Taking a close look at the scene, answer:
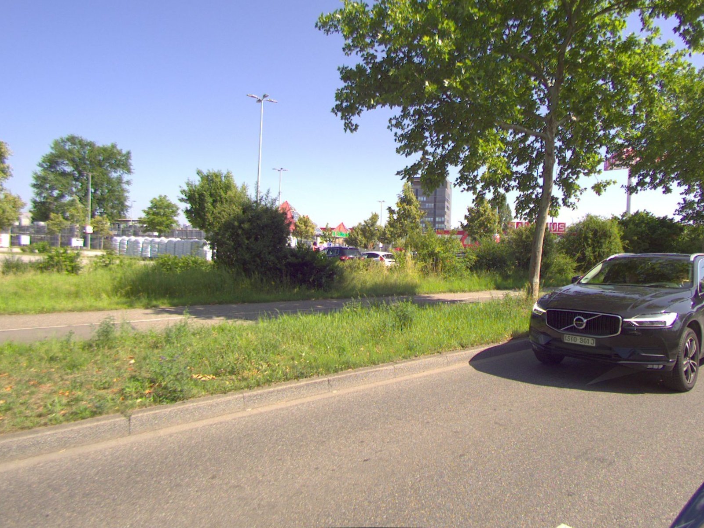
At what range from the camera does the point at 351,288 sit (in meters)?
15.7

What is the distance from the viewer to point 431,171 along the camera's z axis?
1203cm

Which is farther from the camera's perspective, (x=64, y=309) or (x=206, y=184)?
(x=206, y=184)

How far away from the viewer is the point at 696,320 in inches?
206

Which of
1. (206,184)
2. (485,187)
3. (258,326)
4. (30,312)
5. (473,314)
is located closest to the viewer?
(258,326)

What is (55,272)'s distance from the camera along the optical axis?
1276 centimetres

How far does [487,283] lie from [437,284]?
11.1ft

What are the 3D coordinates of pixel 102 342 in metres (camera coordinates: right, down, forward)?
(-3.66, 1.11, 6.64)

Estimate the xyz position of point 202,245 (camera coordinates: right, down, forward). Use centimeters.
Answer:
(-518, -62, 1542)

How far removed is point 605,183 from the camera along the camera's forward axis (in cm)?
1251

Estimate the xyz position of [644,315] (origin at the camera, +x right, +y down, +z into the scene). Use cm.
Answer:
(341, 57, 492)

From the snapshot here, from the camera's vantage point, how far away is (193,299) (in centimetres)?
1218

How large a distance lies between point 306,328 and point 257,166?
28680 mm

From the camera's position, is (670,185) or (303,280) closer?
(303,280)

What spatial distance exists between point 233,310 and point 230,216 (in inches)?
188

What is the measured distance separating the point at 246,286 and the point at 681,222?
3590cm

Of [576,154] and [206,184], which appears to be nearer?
[576,154]

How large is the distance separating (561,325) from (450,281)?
13086mm

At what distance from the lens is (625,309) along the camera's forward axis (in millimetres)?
4839

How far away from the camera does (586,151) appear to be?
11490mm

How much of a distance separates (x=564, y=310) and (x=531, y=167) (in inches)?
354

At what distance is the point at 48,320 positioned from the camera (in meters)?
9.11

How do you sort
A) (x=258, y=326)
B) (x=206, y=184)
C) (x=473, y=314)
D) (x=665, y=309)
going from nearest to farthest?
(x=665, y=309), (x=258, y=326), (x=473, y=314), (x=206, y=184)
